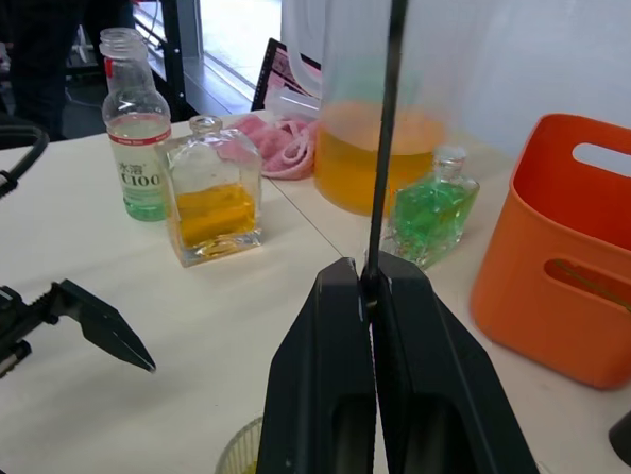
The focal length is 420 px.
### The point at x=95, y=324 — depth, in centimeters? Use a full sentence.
The depth of the point at x=95, y=324 is 23.1 centimeters.

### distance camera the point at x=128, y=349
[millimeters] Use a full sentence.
Looking through the camera, the point at x=128, y=349 is about 231 millimeters away.

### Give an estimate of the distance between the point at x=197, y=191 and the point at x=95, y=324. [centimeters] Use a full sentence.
The point at x=95, y=324 lies at a distance from the point at x=197, y=191 of about 18.9 centimeters.

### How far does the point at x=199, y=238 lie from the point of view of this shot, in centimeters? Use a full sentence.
The point at x=199, y=238 appears at a camera distance of 41.8 centimeters.

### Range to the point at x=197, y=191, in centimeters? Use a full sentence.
Relative to the camera, the point at x=197, y=191 sits at a depth of 39.6 centimeters.

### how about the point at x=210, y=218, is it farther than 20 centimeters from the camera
Yes

